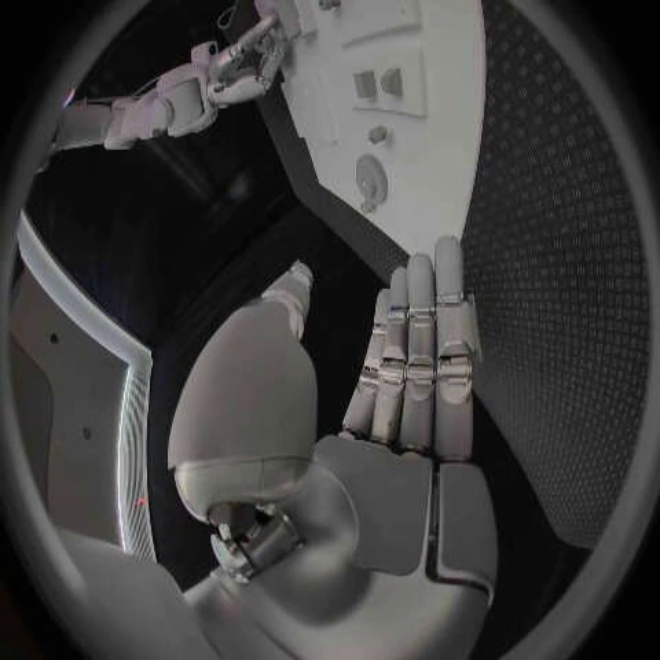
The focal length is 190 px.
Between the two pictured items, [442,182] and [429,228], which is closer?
[442,182]

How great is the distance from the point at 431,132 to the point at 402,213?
0.115 metres

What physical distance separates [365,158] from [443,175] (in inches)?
4.88

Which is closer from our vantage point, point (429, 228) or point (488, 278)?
point (488, 278)

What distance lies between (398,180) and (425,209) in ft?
0.155

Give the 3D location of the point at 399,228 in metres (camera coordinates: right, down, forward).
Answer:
(0.098, -0.121, 0.260)

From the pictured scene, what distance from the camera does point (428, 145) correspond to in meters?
0.132

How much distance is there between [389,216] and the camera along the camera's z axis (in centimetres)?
26.5

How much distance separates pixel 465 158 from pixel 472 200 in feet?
0.099

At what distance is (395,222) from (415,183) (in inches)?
3.25

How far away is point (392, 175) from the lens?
204mm

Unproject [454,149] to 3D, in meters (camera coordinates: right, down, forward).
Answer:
(0.100, -0.121, 0.112)

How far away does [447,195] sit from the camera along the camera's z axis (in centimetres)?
14.9

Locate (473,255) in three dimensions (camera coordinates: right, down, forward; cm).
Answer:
(14.1, -6.1, 15.6)

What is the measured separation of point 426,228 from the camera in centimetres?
20.4

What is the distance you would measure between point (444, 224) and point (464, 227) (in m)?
0.027

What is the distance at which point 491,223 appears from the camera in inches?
4.67

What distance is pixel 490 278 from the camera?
0.487 ft

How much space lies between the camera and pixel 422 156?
0.146 m

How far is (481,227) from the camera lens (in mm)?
130
